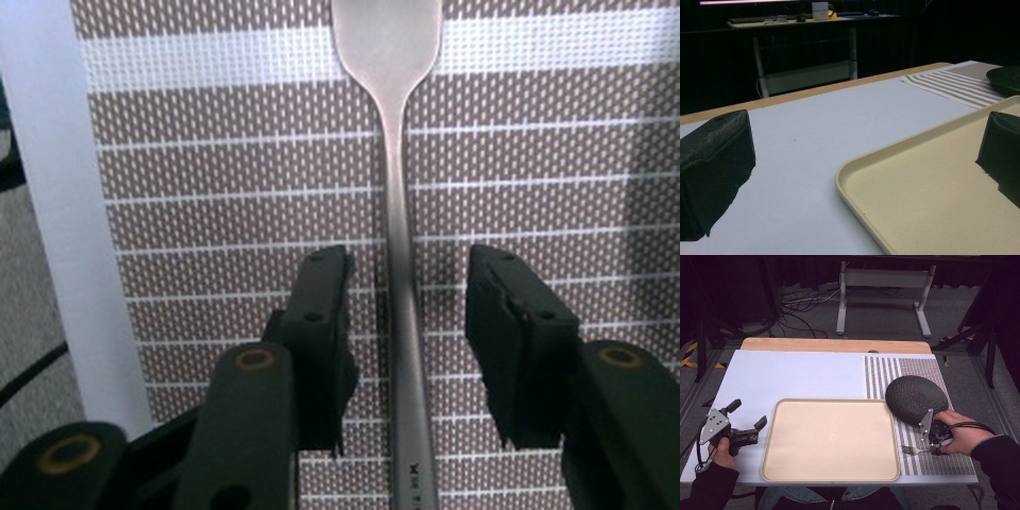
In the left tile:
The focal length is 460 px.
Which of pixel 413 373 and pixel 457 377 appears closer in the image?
pixel 413 373

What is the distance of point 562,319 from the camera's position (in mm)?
67

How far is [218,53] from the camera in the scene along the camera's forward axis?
0.103m

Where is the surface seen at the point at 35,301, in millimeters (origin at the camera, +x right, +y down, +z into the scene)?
(-628, 95, 987)

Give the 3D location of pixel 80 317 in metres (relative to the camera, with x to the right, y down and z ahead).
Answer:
(-0.068, 0.017, 0.126)

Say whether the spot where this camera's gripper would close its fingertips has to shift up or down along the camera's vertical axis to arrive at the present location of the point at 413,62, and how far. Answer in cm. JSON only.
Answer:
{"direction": "up", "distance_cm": 4.9}

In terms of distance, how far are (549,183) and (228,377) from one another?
0.276 ft

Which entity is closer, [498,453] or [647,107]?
[647,107]

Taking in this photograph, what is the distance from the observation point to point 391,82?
0.331ft

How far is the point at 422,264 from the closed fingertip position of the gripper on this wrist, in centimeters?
0.7

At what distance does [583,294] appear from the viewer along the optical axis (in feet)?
0.371

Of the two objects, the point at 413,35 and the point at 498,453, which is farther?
the point at 498,453

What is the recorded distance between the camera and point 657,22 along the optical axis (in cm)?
9.6

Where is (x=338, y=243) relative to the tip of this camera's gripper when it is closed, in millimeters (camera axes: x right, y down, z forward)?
(-16, -9, 2)

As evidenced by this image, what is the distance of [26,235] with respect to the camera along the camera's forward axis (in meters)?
0.942

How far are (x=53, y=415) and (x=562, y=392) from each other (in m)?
1.238

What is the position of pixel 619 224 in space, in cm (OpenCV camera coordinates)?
(6.8, -0.7, 10.8)

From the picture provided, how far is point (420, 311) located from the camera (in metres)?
0.114

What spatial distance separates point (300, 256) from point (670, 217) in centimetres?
9.1

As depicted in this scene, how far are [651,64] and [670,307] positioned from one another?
0.195ft

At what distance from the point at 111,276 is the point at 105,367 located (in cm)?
2.7

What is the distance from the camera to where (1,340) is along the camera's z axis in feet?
3.345

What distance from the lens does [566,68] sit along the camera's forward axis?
0.327 ft

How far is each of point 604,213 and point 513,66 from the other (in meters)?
0.041

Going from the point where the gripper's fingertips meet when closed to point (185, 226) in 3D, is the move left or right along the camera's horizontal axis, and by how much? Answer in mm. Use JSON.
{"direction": "left", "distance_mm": 53}
